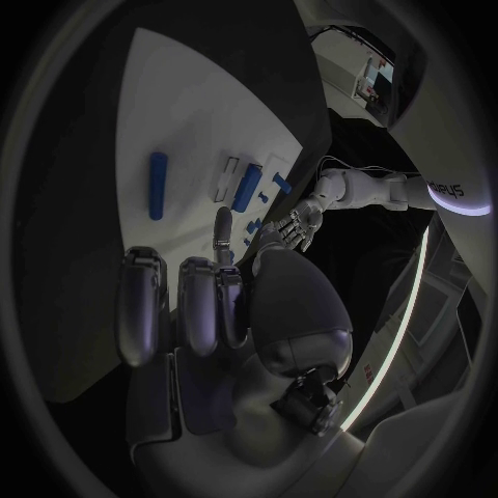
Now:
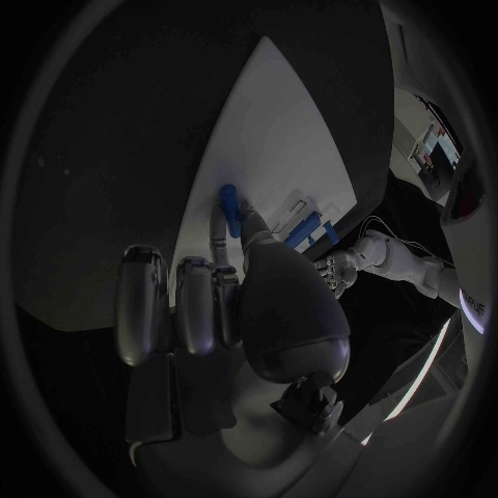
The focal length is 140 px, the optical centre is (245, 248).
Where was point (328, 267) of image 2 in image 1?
[293, 220]
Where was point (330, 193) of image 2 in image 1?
[266, 143]
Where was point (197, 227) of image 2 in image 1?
[136, 224]
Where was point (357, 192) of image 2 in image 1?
[299, 137]
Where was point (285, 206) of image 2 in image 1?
[219, 170]
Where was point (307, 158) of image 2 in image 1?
[223, 113]
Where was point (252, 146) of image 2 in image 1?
[159, 123]
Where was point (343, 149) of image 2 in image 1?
[263, 94]
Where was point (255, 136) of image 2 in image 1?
[159, 112]
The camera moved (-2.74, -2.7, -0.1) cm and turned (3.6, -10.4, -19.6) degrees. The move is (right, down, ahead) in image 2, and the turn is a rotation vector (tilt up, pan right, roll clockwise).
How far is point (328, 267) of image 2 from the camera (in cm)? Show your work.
In image 1: (293, 220)
Lens distortion: too large to triangulate
Depth ≈ 39.4 cm
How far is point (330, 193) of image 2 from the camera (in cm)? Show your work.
In image 1: (266, 143)
Lens distortion: too large to triangulate
Depth ≈ 19.9 cm
